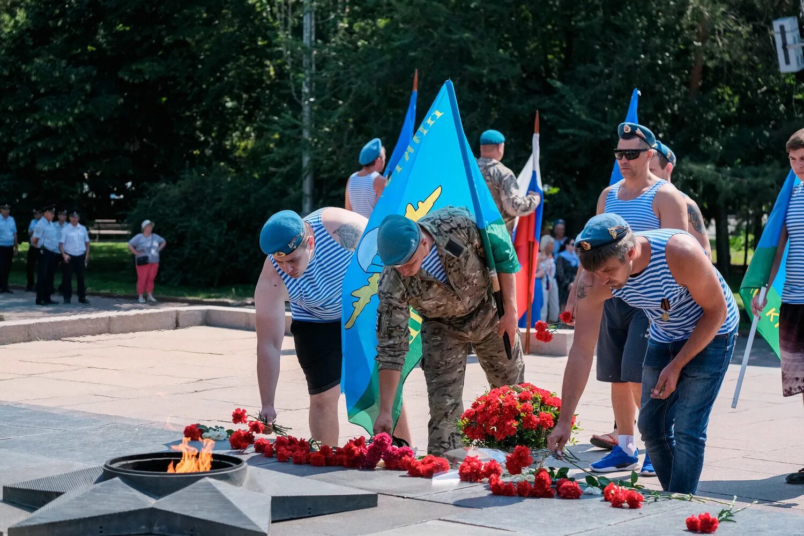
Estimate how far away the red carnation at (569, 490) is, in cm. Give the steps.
Endpoints: (555, 490), (582, 490)
Actual span ≈ 10.9 cm
Apparent span = 582 - 555 = 27 px
Focal length ≈ 1070 px
Depth = focal length * actual span / apparent span = 1070 * 10.9 / 27 = 432.0 cm
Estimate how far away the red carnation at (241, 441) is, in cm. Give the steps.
Endpoints: (228, 439), (254, 439)
Actual span ≈ 13.3 cm
Apparent span = 254 - 228 = 26 px
Depth = focal length * actual span / apparent span = 1070 * 13.3 / 26 = 547.3 cm
